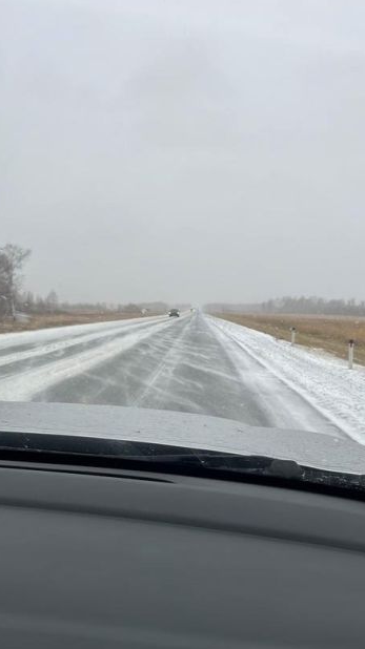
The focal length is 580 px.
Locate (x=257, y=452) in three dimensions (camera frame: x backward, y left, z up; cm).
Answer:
(-205, -27, -46)

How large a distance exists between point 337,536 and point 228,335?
3377cm

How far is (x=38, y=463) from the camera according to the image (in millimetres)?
1936

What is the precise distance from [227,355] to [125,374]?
23.9 ft

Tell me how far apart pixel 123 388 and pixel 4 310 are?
52.3 meters

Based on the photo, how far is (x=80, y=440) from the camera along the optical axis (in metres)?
2.01

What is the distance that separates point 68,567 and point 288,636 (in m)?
0.59

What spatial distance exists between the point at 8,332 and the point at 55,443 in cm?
3134

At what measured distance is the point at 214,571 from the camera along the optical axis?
5.00ft

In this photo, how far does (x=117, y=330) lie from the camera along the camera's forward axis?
115ft

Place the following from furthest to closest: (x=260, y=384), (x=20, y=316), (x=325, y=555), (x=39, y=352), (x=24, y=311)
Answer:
(x=24, y=311) > (x=20, y=316) > (x=39, y=352) > (x=260, y=384) > (x=325, y=555)

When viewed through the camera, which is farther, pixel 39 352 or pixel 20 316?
pixel 20 316

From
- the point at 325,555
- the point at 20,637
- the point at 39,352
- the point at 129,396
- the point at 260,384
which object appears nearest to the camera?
the point at 20,637

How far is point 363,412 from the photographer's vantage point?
952 cm

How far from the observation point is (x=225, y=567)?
1535mm

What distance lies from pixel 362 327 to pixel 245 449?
71.6m

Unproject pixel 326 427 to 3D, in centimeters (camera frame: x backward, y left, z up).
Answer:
(-798, -199, -143)

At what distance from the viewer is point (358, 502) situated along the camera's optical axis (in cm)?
176

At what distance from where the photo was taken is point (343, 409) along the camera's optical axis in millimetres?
9745

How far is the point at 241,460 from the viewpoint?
1.92 metres

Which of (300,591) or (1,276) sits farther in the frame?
(1,276)

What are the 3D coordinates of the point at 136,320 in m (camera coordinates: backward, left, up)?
(-61.21, 4.90, 0.38)

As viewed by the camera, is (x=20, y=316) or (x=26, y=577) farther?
(x=20, y=316)
